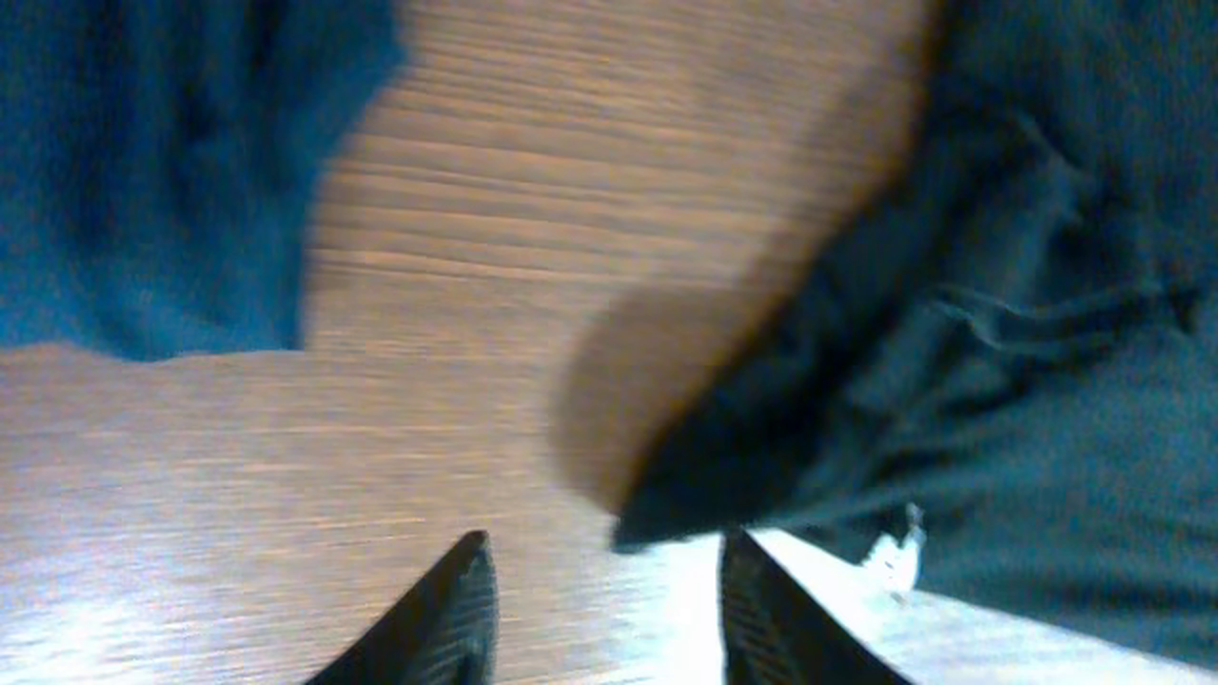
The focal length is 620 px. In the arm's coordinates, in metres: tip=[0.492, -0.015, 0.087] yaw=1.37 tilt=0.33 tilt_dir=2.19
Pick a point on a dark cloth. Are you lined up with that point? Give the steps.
Dark cloth: pixel (975, 381)
Where the gripper would land: (535, 391)
Gap right in the picture ≈ 0.153 m
Gap up in the picture ≈ -0.004 m
Picture right, in the arm's axes = (cos(yaw), sin(yaw)) = (cos(1.37), sin(1.37)) = (0.199, 0.980)
Picture up, in the arm's axes = (-sin(yaw), cos(yaw)) = (-0.980, 0.199)
Move = gap right × picture right + gap up × picture up = 0.153 × (0.199, 0.980) + (-0.004) × (-0.980, 0.199) = (0.034, 0.149) m
New position = tip + move = (0.492, -0.015) + (0.034, 0.149) = (0.526, 0.134) m
Length of the move = √(0.034² + 0.149²) = 0.153 m
Lined up (within 0.02 m)? 0.153 ≥ 0.02, so no
